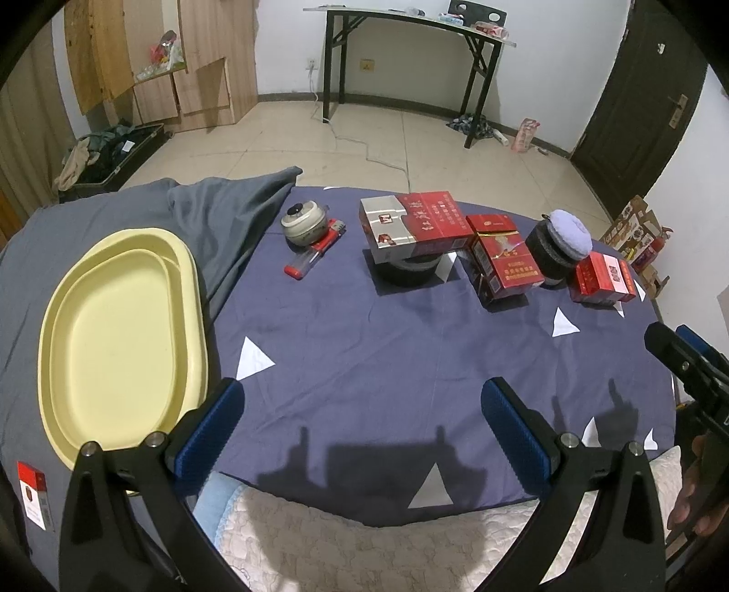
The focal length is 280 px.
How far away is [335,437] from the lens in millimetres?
207

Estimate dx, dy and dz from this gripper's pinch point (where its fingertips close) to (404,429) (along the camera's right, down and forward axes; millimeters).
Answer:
(39, 77, 85)

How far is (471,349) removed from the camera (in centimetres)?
25.9

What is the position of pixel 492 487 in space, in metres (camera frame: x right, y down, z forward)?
(0.121, 0.172, 0.190)

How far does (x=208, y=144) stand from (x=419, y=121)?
1.282 meters

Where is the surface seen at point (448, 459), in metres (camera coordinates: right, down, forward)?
(0.077, 0.140, 0.204)

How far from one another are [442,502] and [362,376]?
0.443 ft

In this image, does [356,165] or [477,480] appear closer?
[477,480]

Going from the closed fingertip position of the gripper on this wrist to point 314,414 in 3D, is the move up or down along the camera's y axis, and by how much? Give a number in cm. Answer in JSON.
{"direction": "down", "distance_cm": 6.2}

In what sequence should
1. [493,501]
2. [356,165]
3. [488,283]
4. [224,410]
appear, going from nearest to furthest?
1. [224,410]
2. [493,501]
3. [488,283]
4. [356,165]

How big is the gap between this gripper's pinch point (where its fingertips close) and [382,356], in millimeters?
120

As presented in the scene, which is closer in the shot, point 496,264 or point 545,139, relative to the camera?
point 496,264

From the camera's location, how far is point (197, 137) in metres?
1.266

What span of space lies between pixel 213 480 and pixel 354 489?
111mm

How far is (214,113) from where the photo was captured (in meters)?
1.245

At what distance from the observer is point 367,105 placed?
157.3 cm

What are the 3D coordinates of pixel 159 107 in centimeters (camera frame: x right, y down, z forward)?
(-121.4, -115.4, 108.3)

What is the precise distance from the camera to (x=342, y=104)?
1548mm

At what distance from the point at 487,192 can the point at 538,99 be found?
112.8cm

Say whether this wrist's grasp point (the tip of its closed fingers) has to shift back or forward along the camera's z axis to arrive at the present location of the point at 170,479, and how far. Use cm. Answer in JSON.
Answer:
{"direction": "back", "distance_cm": 8.1}

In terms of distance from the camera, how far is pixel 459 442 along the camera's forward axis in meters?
0.212

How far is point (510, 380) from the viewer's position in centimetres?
24.6

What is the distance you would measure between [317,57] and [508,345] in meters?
1.925

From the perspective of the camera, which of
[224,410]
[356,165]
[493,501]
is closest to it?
[224,410]

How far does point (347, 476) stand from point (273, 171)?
1.210 metres

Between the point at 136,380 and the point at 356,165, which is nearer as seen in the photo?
the point at 136,380

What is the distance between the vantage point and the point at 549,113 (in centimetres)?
137.8
